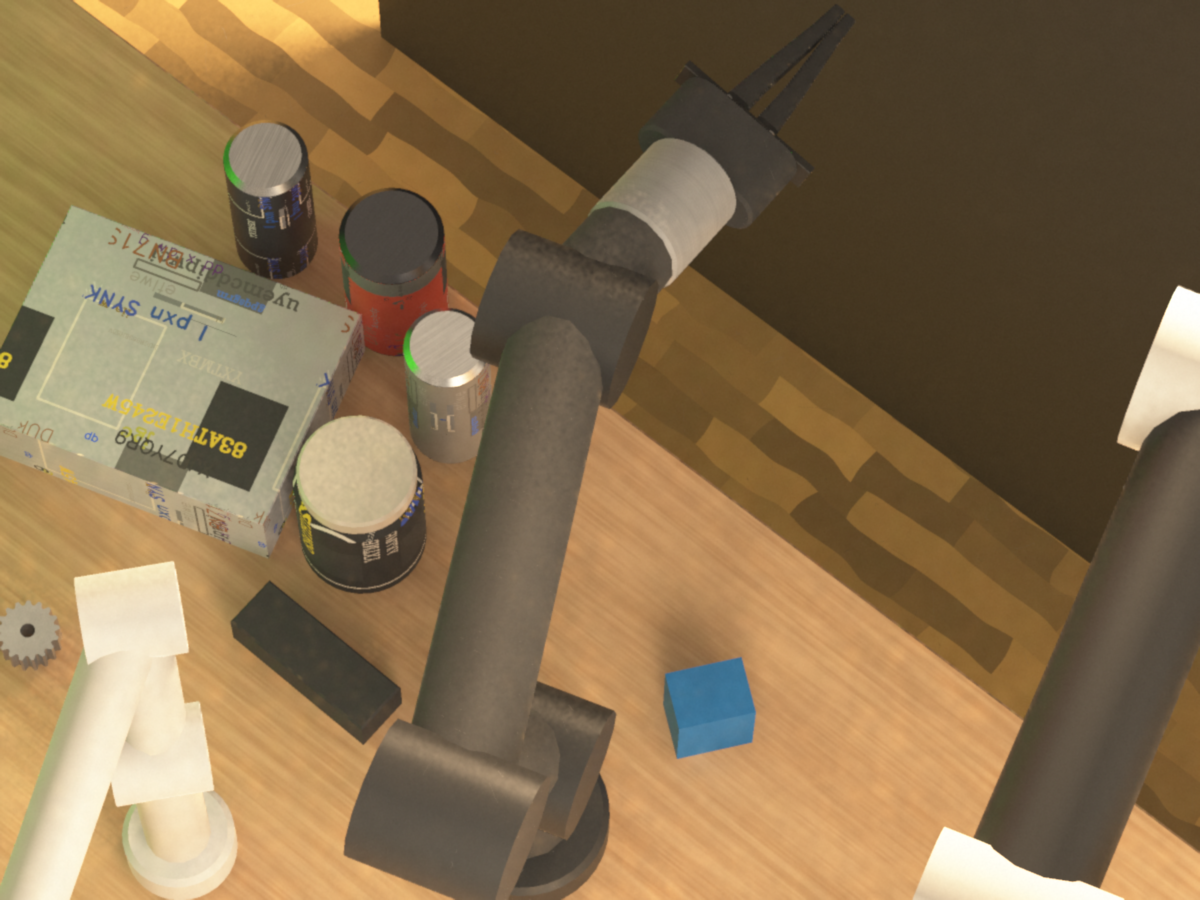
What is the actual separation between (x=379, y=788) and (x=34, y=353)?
0.540 m

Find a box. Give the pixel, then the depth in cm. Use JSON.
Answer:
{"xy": [171, 379], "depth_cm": 289.5}

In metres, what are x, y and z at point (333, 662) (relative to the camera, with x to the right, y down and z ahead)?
(-0.165, 0.131, 2.855)

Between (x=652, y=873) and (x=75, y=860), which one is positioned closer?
(x=75, y=860)

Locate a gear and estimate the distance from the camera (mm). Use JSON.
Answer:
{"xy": [32, 645], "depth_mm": 2870}

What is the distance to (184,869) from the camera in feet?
9.189

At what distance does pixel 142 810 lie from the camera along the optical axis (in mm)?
2722

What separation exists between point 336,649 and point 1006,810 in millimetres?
678

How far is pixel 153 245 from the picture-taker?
2.930 metres

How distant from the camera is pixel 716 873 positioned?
2839 mm

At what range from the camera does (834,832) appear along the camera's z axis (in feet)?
9.349

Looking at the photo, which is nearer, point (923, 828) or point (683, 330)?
point (923, 828)

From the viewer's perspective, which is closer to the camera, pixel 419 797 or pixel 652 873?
pixel 419 797

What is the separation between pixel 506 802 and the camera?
2479 mm

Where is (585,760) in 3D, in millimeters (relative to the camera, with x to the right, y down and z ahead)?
(-8, 179, 2663)

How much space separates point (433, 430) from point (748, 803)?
305mm

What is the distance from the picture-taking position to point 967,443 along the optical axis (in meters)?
3.607

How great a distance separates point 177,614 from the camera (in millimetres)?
2584

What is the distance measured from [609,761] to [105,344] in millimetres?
412
